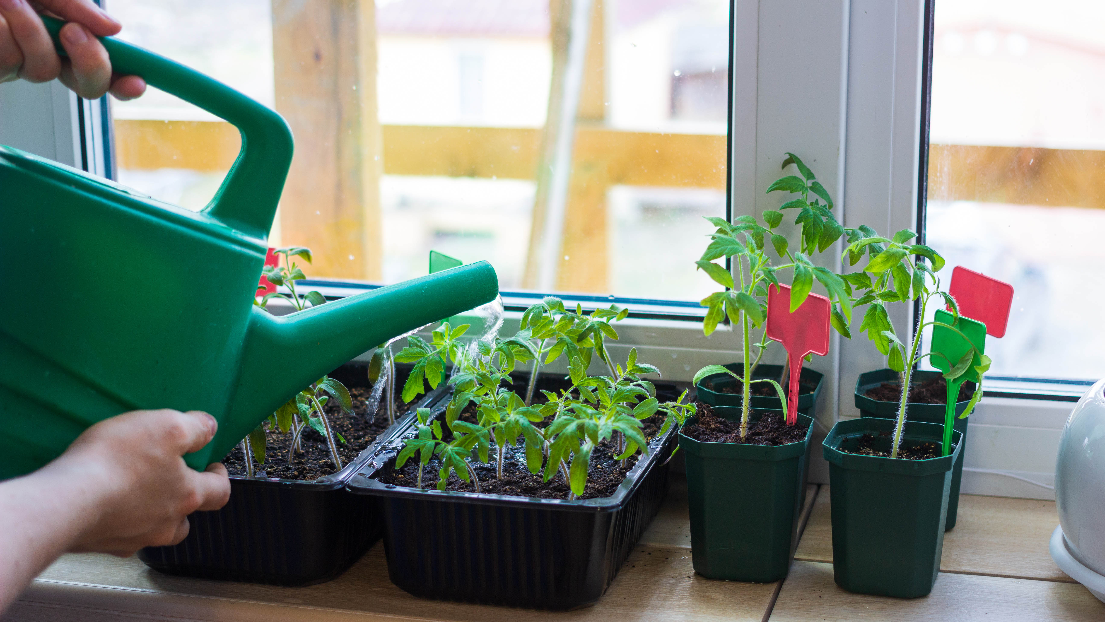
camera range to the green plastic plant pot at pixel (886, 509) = 66.3 centimeters
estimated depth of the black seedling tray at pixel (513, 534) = 66.0 centimeters
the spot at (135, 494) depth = 53.6 centimeters
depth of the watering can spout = 61.8 centimeters
